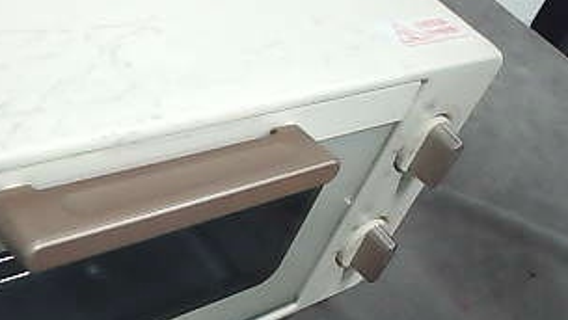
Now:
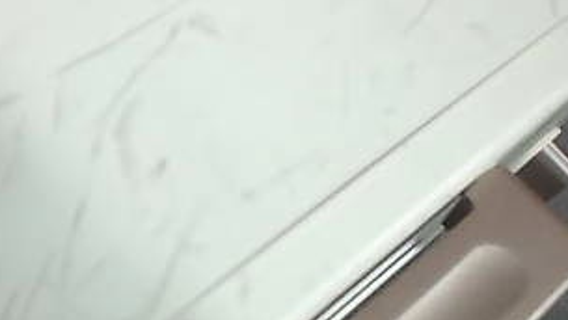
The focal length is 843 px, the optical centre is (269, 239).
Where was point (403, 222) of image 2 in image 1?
[238, 108]
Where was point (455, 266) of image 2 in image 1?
[267, 148]
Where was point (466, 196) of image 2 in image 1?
[278, 128]
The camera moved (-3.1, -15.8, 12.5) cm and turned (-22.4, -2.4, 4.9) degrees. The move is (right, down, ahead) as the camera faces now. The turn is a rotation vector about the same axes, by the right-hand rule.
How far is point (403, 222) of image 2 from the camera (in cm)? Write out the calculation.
In image 1: (238, 108)
Lens distortion: small
With the camera's turn undone = (238, 108) rotated by (22.4, 2.4, -4.9) degrees = (243, -269)
Parallax in y = -269 - 222 = -491 px
Pixels from centre = -269 - 239 = -508 px
Depth = (focal length * move down - pixels from centre * move ahead) / parallax = (843 * (-15.8) - (-508) * 12.5) / (-491) = (-13319.4 - (-6350)) / (-491) = -6969.4 / (-491) = 14.2 cm
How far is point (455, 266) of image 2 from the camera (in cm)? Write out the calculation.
In image 1: (267, 148)
Lens distortion: small
With the camera's turn undone = (267, 148) rotated by (22.4, 2.4, -4.9) degrees = (281, -221)
Parallax in y = -221 - 266 = -487 px
Pixels from centre = -221 - 239 = -460 px
Depth = (focal length * move down - pixels from centre * move ahead) / parallax = (843 * (-15.8) - (-460) * 12.5) / (-487) = (-13319.4 - (-5750)) / (-487) = -7569.4 / (-487) = 15.5 cm
